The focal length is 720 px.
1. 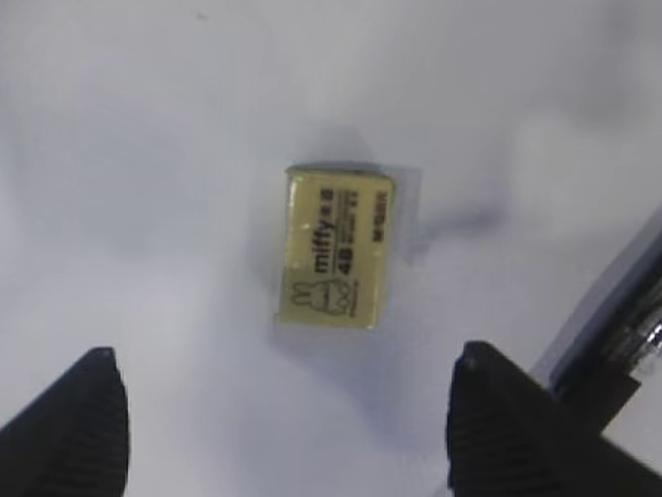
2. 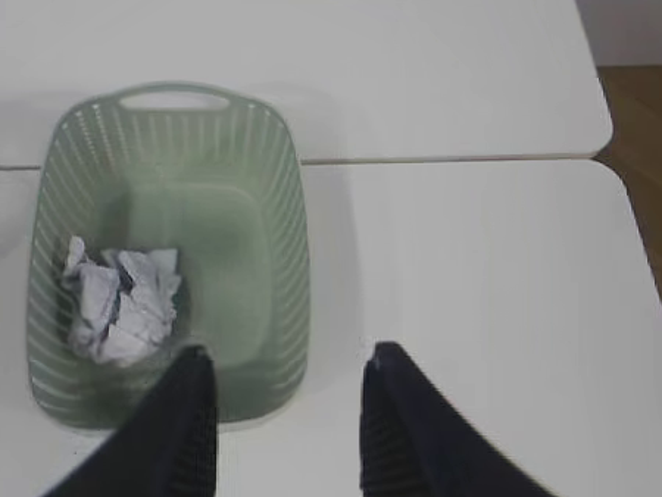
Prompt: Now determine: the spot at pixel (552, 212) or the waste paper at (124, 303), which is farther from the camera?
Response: The spot at pixel (552, 212).

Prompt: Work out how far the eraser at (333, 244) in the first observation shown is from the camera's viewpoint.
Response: 0.148 m.

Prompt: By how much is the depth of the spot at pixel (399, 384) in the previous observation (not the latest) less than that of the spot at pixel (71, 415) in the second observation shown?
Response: 0.212 m.

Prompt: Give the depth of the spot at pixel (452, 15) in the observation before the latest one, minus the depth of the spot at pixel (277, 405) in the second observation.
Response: -0.237 m.

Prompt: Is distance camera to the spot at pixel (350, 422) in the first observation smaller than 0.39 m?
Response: Yes.

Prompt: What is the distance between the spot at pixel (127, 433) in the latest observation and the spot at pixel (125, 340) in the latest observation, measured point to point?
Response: 0.355 m.

